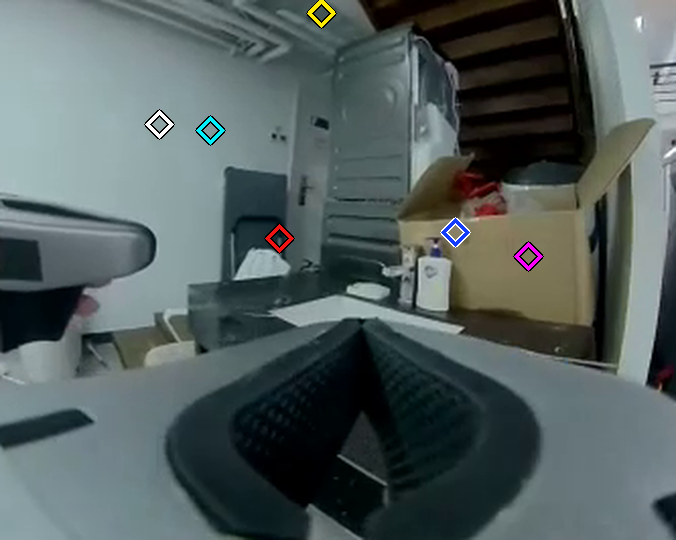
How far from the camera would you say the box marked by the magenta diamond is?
2.2 ft.

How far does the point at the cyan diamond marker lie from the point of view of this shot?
7.6 ft.

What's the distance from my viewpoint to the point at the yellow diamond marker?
6.4 ft.

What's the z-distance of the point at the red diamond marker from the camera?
9.3 ft.

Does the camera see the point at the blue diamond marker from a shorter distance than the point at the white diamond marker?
Yes.

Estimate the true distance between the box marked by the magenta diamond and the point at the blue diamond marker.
0.7 ft.

